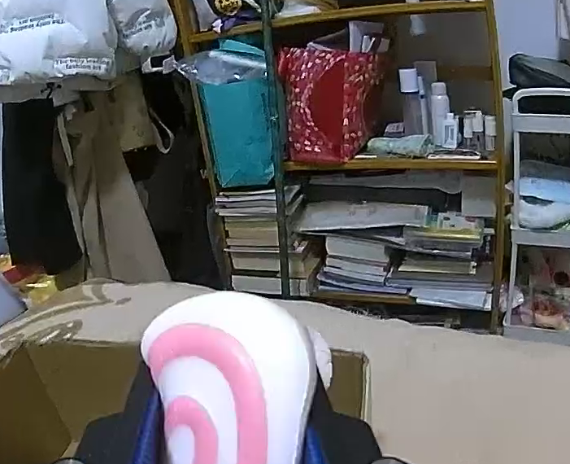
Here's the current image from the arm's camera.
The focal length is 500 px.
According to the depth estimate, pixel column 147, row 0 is 0.974 m from the camera.
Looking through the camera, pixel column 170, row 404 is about 0.099 m away.
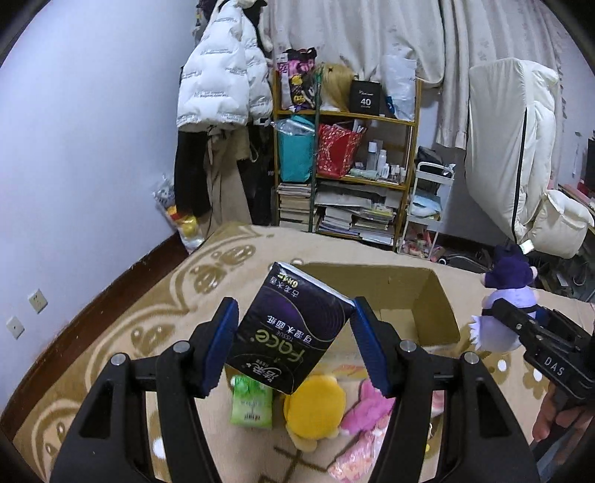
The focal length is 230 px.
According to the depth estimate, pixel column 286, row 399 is 0.247 m from the camera.
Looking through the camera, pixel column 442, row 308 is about 0.284 m away.
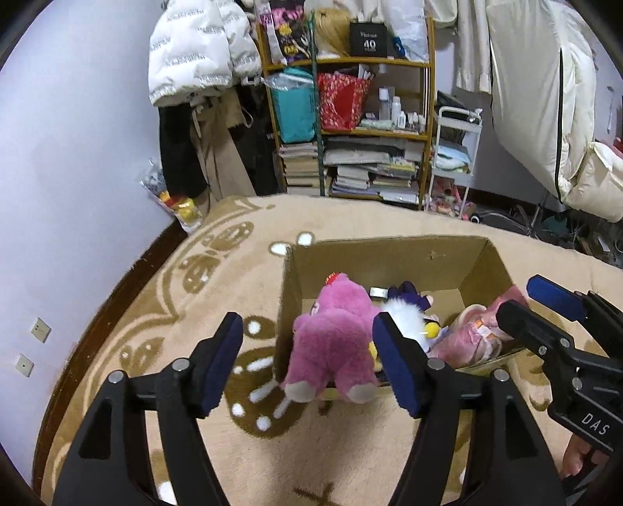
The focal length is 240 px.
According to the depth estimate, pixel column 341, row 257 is 0.260 m from the camera.
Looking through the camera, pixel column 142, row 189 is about 0.929 m away.
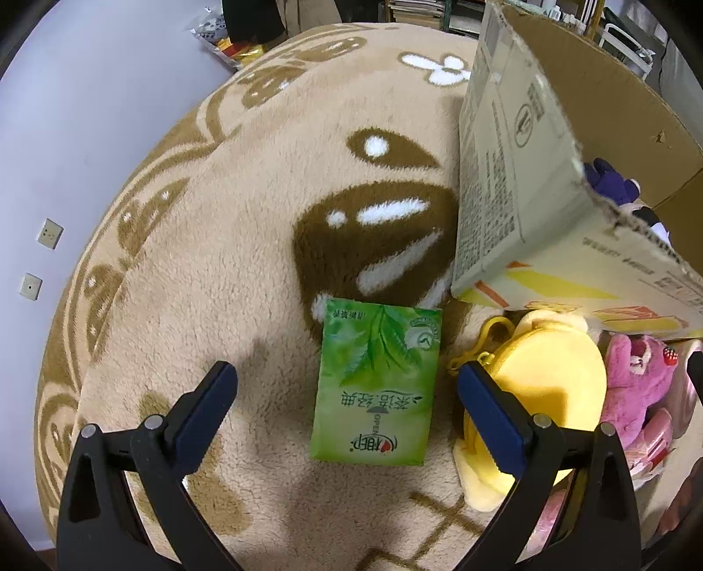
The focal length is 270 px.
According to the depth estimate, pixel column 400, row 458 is 0.099 m from the camera.
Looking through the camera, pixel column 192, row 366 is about 0.141 m away.
